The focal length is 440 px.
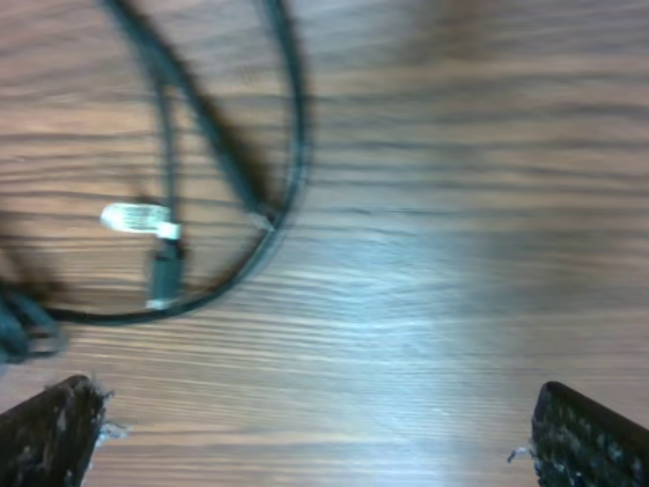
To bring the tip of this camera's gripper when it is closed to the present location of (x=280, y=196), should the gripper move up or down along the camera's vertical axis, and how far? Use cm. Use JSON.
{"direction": "up", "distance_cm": 5.0}

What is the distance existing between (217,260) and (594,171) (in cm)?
12.5

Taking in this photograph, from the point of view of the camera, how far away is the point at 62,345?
0.21 m

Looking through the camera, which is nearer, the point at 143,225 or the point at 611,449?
the point at 611,449

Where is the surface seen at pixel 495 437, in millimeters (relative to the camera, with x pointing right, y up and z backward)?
(74, -84, -188)

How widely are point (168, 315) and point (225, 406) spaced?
0.06 metres

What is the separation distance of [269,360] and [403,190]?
9.7 cm

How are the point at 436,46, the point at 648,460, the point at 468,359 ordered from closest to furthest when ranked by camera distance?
1. the point at 648,460
2. the point at 436,46
3. the point at 468,359

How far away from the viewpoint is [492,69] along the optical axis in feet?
0.37

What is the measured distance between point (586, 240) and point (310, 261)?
8.8cm

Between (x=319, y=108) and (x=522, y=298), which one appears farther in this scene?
(x=522, y=298)

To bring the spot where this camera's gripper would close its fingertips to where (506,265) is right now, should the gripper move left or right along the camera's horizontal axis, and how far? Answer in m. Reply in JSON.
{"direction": "right", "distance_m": 0.059}

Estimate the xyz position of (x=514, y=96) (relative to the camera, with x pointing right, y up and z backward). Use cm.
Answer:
(5.0, 3.8, -11.5)

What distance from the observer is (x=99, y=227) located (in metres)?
0.16

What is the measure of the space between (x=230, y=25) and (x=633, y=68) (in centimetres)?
10.3

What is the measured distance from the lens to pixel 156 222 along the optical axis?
0.517 feet

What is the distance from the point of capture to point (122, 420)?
235 millimetres

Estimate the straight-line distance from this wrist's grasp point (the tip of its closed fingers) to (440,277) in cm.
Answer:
7.1

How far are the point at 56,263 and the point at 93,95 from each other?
79 mm

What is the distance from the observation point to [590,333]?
0.15 meters

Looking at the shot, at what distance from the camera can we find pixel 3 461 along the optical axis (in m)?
0.07

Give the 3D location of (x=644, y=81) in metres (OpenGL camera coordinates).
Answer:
(0.079, 0.040, -0.107)

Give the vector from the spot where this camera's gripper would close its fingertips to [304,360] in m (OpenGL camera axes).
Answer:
(-0.008, -0.014, -0.088)

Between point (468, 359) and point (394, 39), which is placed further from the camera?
point (468, 359)

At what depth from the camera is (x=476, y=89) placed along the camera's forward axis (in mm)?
115

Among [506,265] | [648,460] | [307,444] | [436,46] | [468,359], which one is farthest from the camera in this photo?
[307,444]

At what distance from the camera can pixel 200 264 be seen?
16.5 cm
